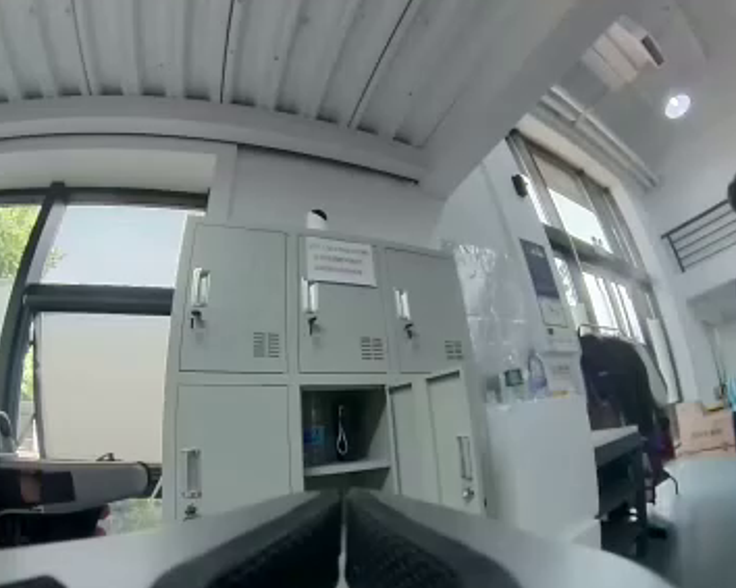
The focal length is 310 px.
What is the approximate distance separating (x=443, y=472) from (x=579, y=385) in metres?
1.805

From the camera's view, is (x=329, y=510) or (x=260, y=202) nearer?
(x=329, y=510)

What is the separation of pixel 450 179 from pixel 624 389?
5.989 ft

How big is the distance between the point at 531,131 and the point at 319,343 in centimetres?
464.5

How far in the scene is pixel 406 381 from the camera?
855mm

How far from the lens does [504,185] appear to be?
8.277ft

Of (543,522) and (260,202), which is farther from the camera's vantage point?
(260,202)

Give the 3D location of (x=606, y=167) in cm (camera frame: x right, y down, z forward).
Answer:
(387.9, -215.8, 444.5)

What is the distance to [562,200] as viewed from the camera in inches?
147.13

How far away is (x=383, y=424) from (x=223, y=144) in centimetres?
160.4

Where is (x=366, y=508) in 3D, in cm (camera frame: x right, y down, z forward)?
(0.1, 6.7, 8.5)

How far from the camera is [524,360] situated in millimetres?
1101

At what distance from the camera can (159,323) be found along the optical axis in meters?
1.349

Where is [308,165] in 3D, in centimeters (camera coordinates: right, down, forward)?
(-32.7, -74.0, 173.7)

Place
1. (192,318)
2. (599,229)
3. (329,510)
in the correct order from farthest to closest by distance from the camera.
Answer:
(599,229), (192,318), (329,510)

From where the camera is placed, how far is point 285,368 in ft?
2.450

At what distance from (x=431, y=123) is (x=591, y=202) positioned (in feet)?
12.849

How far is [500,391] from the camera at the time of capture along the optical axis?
1.051 metres

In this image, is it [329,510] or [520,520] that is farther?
[520,520]

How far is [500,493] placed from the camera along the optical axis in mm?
839

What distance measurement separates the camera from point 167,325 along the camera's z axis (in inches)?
53.55

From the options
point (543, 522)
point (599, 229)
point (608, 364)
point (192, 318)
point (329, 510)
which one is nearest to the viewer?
point (329, 510)

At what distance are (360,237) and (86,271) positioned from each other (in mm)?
1434
